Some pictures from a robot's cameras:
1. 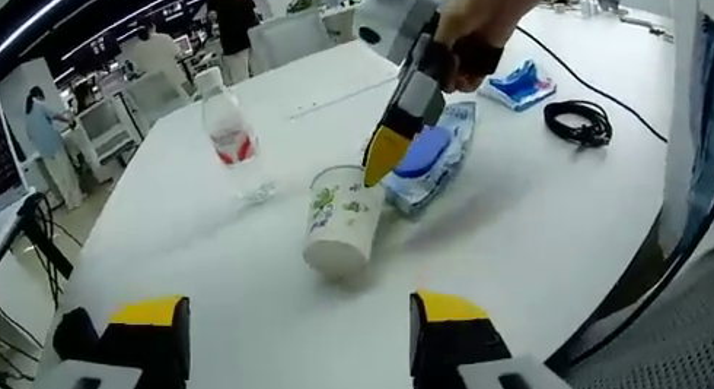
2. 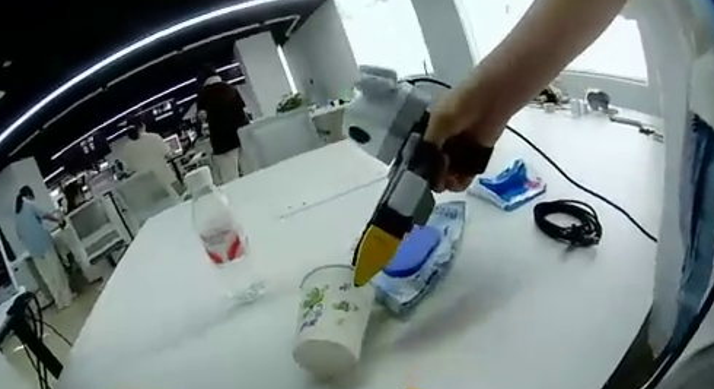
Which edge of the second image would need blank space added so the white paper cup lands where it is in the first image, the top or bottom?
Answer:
bottom
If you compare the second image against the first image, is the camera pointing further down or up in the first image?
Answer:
down
